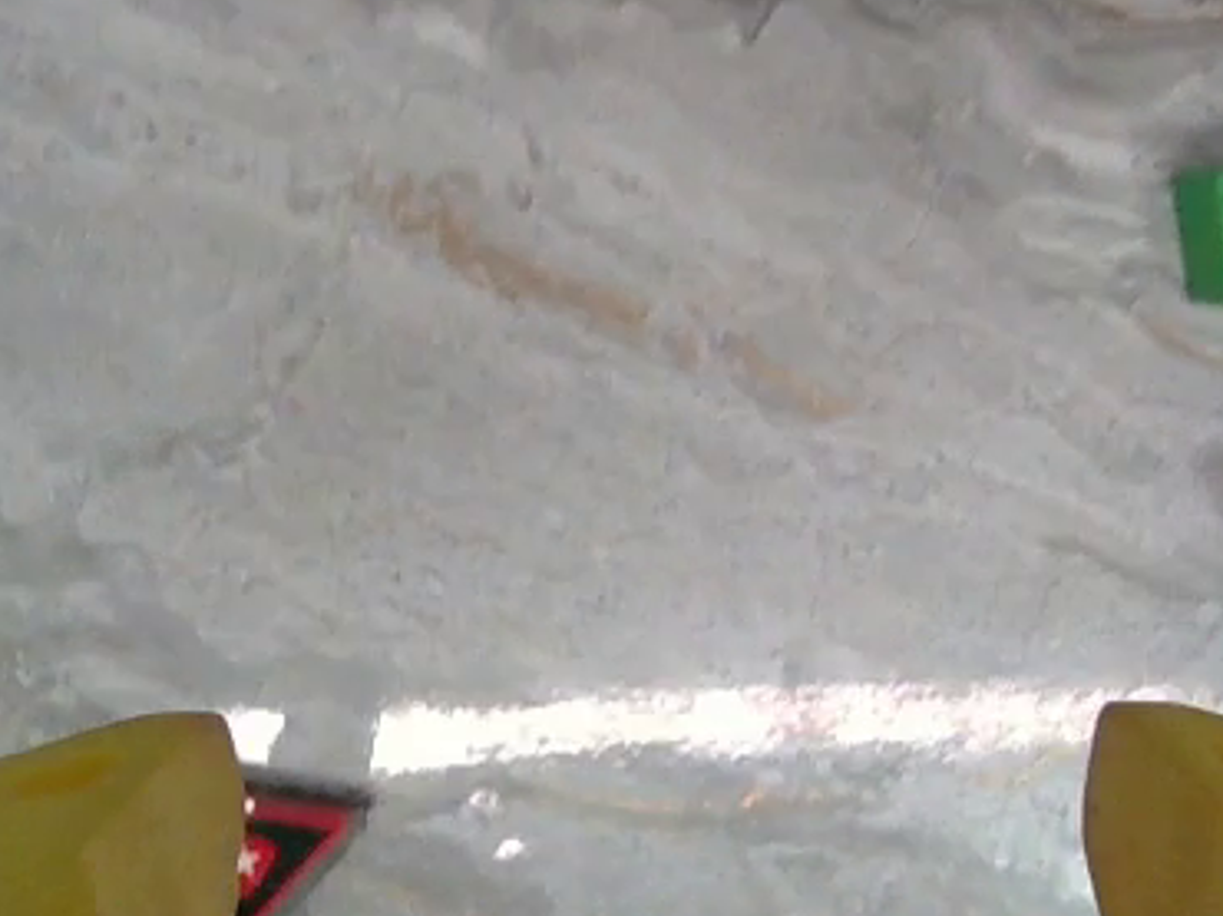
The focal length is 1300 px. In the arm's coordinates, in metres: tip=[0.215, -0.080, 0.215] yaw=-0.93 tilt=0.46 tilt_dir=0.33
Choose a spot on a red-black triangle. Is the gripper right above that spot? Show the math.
Red-black triangle: pixel (302, 848)
Going straight down, the gripper lands at: (525, 437)
Error right in the picture: about -0.050 m
Error up in the picture: about -0.090 m
Picture right, in the arm's axes = (cos(yaw), sin(yaw)) = (cos(-0.93), sin(-0.93)) = (0.598, -0.802)
Picture up, in the arm's axes = (-sin(yaw), cos(yaw)) = (0.802, 0.598)
Move = error right * picture right + error up * picture up = -0.050 * (0.598, -0.802) + (-0.090) * (0.802, 0.598) = (-0.102, -0.014) m
Target = tip + move = (0.215, -0.080) + (-0.102, -0.014) = (0.113, -0.094) m
Length of the move = sqrt((-0.102)^2 + (-0.014)^2) = 0.103 m
Lined up (within 0.02 m)? 0.103 >= 0.02, so no
